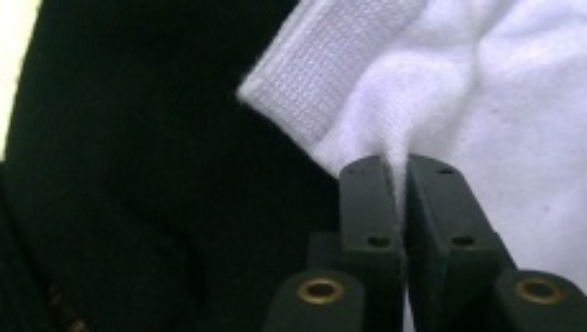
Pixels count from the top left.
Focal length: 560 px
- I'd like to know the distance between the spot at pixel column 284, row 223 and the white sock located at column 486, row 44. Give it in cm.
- 5.4 centimetres
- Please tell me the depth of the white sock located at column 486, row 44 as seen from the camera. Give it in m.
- 0.110 metres
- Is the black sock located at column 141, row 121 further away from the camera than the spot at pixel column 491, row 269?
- yep
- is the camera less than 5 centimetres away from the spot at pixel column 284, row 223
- nope
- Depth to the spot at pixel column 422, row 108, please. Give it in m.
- 0.099 metres
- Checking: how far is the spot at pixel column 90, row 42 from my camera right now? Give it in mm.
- 120 millimetres
